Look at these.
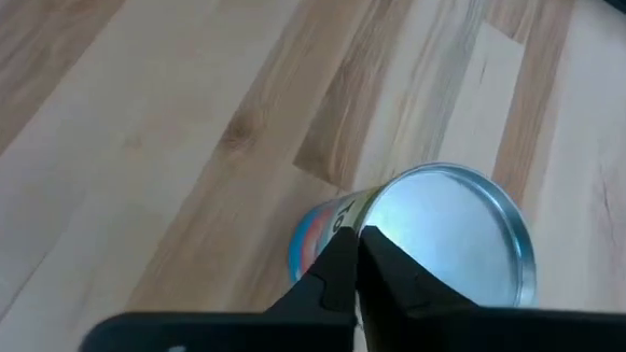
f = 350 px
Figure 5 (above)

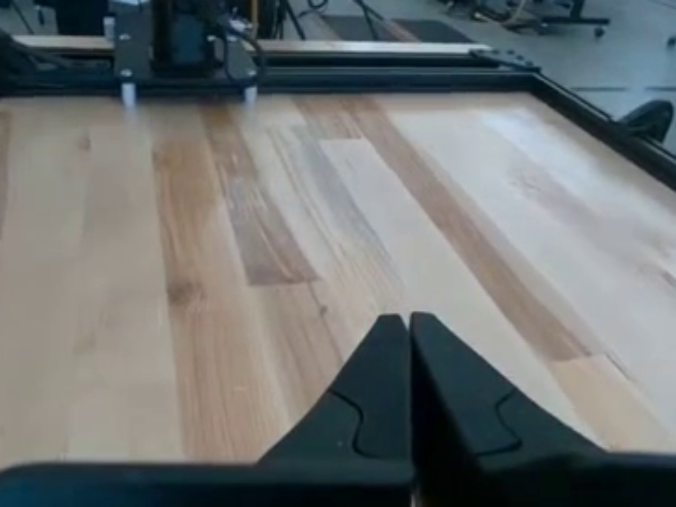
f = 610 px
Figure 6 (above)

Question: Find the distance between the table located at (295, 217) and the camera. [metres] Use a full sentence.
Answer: In camera coordinates, the table located at (295, 217) has a depth of 0.396 meters.

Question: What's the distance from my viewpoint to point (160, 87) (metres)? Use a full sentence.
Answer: The photo places point (160, 87) at a depth of 0.531 meters.

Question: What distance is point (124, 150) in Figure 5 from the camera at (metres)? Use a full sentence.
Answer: Point (124, 150) in Figure 5 is at a depth of 0.189 meters.

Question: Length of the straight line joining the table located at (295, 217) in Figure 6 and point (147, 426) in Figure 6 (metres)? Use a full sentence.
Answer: The vector from the table located at (295, 217) in Figure 6 to point (147, 426) in Figure 6 has a length of 0.181 meters.

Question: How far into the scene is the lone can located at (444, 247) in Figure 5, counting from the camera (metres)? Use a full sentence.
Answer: Along the camera's viewing axis, the lone can located at (444, 247) in Figure 5 is 0.128 meters out.

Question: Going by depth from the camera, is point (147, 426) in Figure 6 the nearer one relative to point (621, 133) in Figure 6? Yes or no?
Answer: Yes

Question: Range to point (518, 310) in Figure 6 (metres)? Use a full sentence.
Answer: In camera coordinates, point (518, 310) in Figure 6 has a depth of 0.338 meters.

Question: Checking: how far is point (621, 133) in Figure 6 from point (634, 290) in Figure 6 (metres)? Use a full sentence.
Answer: The distance of point (621, 133) in Figure 6 from point (634, 290) in Figure 6 is about 0.232 meters.

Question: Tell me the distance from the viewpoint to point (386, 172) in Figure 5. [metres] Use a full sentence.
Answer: From where the picture was taken, point (386, 172) in Figure 5 is about 0.224 meters away.

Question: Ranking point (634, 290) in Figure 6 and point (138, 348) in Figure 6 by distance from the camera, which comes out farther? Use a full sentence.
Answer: Of point (634, 290) in Figure 6 and point (138, 348) in Figure 6, the camera is farther from point (634, 290) in Figure 6.

